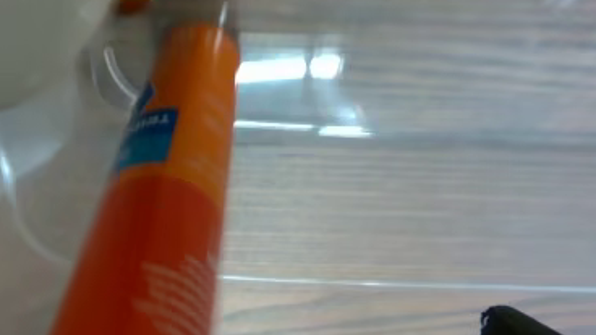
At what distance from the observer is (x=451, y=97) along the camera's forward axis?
7.50 inches

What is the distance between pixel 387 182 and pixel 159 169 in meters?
0.12

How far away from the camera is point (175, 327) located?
8.2cm

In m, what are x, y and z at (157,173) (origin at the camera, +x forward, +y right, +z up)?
(0.107, -0.029, -0.001)

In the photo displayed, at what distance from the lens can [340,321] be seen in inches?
10.21

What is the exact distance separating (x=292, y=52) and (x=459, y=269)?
13.0 centimetres

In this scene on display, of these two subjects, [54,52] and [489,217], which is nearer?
[54,52]

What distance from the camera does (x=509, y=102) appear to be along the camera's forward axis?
7.65 inches

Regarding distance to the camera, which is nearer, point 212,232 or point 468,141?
point 212,232

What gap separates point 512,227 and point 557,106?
5.8 cm

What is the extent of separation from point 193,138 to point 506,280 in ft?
0.61

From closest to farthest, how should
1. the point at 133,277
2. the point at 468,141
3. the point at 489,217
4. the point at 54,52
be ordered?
the point at 133,277 < the point at 54,52 < the point at 468,141 < the point at 489,217

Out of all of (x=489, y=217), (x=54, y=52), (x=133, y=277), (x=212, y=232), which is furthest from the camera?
(x=489, y=217)

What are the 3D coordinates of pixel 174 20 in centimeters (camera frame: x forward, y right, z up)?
(16.1, -3.9, 4.7)

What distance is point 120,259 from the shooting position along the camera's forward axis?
0.09m

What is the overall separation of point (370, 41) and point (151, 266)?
114 millimetres

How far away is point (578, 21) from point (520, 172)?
2.38 inches

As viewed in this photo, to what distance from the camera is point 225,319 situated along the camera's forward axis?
0.825 ft

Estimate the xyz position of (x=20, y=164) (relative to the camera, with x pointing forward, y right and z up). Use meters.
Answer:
(0.187, -0.105, 0.001)

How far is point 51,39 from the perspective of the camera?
16.0 centimetres

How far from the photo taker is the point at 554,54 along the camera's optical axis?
0.18m

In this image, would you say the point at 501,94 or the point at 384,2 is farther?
the point at 501,94

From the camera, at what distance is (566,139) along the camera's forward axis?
20.7 centimetres
